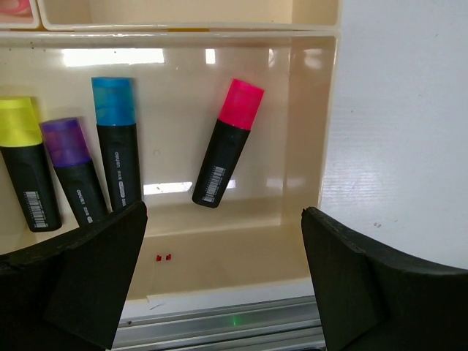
> Need depth of the pink-capped marker from the camera. Give it in inches. No need to be exact. Return JSON.
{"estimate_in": 9}
